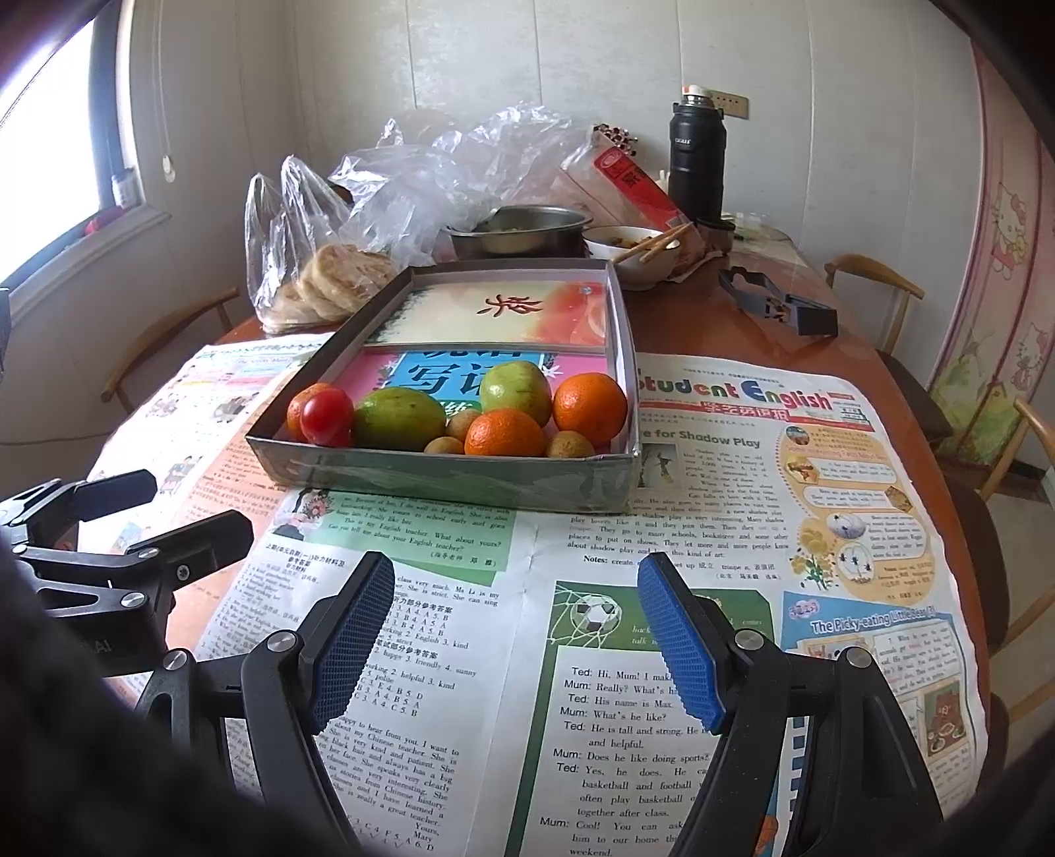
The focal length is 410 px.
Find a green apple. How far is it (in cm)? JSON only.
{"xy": [516, 393], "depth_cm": 20.8}
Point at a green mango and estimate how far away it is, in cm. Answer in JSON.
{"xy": [397, 419], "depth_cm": 20.2}
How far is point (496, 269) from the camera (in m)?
0.411
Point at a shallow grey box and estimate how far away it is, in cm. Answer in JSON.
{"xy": [461, 478], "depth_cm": 19.4}
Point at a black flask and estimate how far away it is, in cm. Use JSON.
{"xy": [697, 159], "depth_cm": 49.9}
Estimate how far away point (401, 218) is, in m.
0.358
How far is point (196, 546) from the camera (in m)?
0.096
